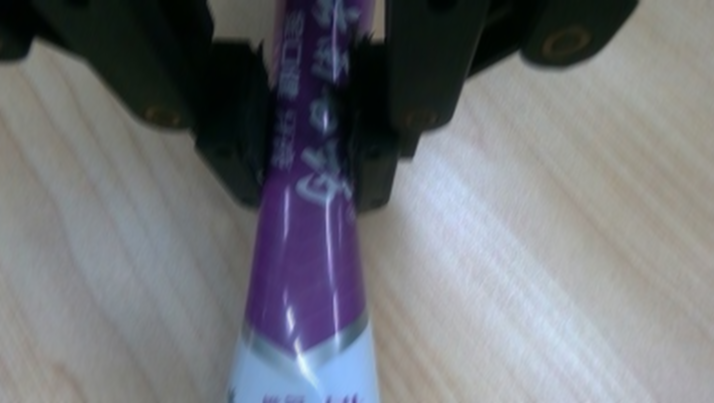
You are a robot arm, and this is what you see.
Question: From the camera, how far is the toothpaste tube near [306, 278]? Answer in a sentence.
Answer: The toothpaste tube near [306, 278] sits 68 mm from the camera.

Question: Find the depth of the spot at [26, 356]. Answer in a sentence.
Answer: The spot at [26, 356] is at a depth of 102 mm.

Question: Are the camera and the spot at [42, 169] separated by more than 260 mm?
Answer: no

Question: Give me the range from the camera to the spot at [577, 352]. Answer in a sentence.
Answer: From the lens, the spot at [577, 352] is about 103 mm away.

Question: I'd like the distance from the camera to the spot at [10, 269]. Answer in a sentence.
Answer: The estimated depth of the spot at [10, 269] from the camera is 107 mm.

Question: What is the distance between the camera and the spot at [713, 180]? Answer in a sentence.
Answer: From the lens, the spot at [713, 180] is about 115 mm away.

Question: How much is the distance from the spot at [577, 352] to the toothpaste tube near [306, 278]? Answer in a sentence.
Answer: The real-world distance between the spot at [577, 352] and the toothpaste tube near [306, 278] is approximately 79 mm.

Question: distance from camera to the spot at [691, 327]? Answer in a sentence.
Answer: The camera sees the spot at [691, 327] at a depth of 105 mm.

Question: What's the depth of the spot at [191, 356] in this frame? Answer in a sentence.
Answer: The spot at [191, 356] sits 102 mm from the camera.

